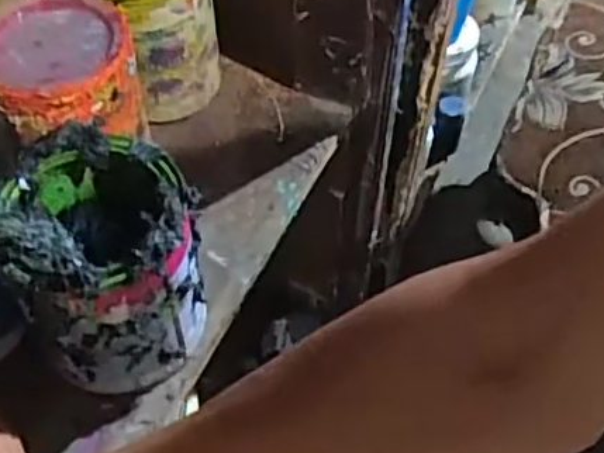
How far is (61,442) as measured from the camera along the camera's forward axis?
51.2 centimetres

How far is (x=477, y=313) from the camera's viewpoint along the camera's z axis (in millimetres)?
286

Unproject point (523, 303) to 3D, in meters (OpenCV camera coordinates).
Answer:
(0.076, 0.026, 0.277)

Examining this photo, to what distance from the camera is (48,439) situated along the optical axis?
0.513 metres

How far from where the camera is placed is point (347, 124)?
2.228 ft

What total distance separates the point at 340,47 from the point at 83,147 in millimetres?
240

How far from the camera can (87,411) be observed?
0.517m

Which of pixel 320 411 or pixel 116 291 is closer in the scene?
pixel 320 411

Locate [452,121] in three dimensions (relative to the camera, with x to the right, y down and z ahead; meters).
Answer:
(0.221, -0.154, 1.175)

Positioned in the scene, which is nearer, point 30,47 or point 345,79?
point 30,47

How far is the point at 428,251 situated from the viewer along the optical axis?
3.970ft

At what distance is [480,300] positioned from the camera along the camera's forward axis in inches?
11.27

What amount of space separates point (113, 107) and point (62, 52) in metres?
0.050

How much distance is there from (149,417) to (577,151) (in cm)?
50.7

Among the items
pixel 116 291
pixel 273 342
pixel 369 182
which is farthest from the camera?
pixel 273 342

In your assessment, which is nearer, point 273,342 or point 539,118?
point 539,118

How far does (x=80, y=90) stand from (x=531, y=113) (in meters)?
0.533

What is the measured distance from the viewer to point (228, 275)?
577 mm

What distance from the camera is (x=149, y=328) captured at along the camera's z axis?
18.66 inches

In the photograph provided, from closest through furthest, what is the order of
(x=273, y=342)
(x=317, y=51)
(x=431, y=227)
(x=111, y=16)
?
(x=111, y=16) < (x=317, y=51) < (x=273, y=342) < (x=431, y=227)

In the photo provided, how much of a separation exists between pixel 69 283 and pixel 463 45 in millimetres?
865

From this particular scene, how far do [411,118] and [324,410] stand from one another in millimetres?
486

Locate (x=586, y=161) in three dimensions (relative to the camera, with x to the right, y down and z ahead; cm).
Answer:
(27.9, -6.4, 78.8)
